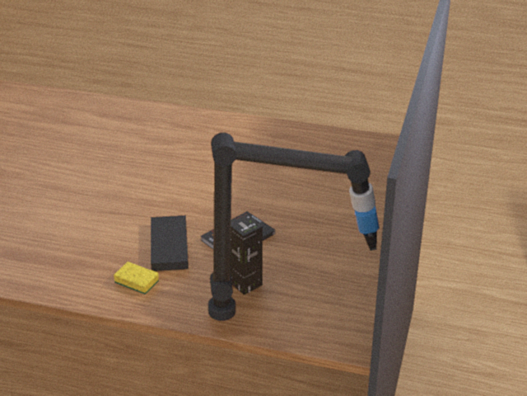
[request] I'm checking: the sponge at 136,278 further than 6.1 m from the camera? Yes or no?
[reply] No.
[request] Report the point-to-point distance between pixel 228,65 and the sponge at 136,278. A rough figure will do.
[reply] 2.8 m.
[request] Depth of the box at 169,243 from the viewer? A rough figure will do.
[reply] 2.8 m.
